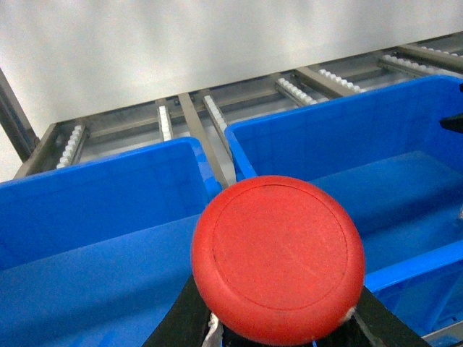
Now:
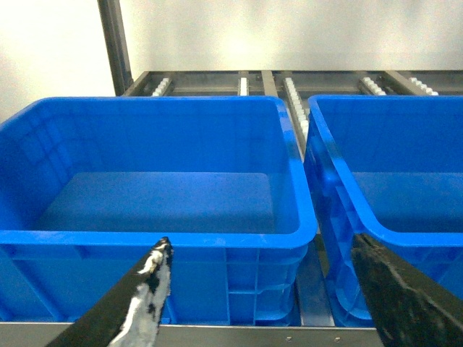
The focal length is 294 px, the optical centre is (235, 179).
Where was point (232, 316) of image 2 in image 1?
out of view
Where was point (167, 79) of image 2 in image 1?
[79, 127]
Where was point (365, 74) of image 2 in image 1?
[279, 76]
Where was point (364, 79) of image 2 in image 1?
[279, 80]
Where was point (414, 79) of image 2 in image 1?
[323, 70]
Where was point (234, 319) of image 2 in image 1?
out of view
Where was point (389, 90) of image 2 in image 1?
[304, 85]
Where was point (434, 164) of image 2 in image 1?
[361, 157]
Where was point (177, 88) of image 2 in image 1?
[94, 133]
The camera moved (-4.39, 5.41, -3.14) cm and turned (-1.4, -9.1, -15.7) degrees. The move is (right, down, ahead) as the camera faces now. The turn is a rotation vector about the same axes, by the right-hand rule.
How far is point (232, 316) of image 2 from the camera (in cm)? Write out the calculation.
Same point in image 1: out of view, so can't triangulate
Depth ≈ 32.2 cm
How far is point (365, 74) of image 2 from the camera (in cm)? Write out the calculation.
Same point in image 1: (279, 76)
Lens distortion: small
With the camera's turn undone = (279, 76) rotated by (1.4, 9.1, 15.7) degrees = (358, 86)
Disparity in y = 86 − 74 = 12 px
Pixels from centre = 86 − 179 = -93 px
Depth = (focal length × move down − pixels from centre × move ahead) ÷ disparity = (294 × 5.41 − (-93) × (-3.14)) ÷ 12 = (1590.54 − 292.02) ÷ 12 = 1298.52 ÷ 12 = 108.2 cm
